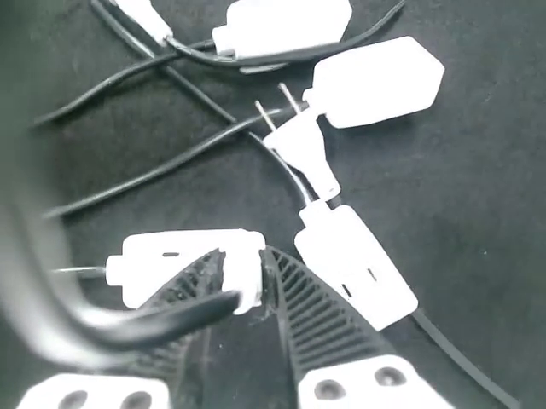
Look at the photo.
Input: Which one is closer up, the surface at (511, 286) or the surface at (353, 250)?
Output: The surface at (353, 250).
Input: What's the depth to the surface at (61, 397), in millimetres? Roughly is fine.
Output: 71 millimetres.
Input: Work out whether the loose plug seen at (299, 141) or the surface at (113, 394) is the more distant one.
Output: The loose plug seen at (299, 141).
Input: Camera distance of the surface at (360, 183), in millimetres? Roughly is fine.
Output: 181 millimetres.
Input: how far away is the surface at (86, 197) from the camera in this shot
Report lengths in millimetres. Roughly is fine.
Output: 162 millimetres.
